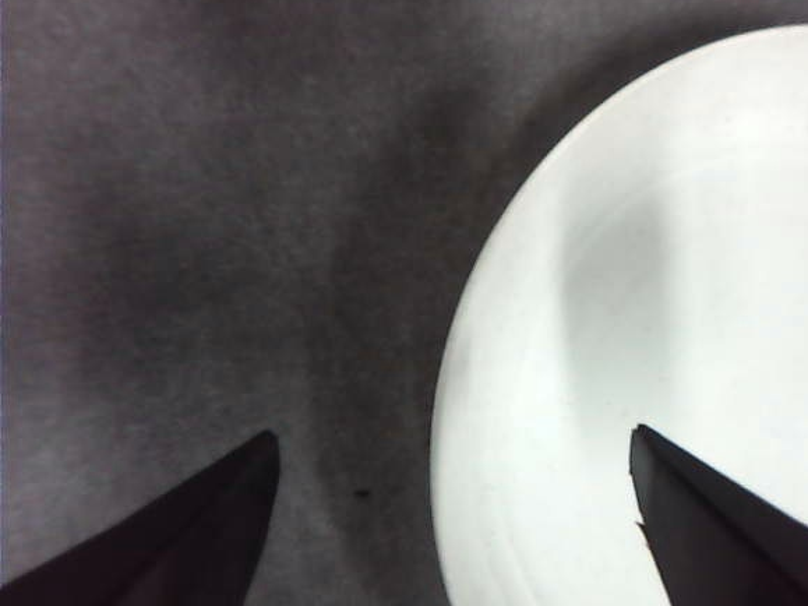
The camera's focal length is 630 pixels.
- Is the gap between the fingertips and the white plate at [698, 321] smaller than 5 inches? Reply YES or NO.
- YES
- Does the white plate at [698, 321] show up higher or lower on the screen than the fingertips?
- higher
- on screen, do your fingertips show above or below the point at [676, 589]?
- above
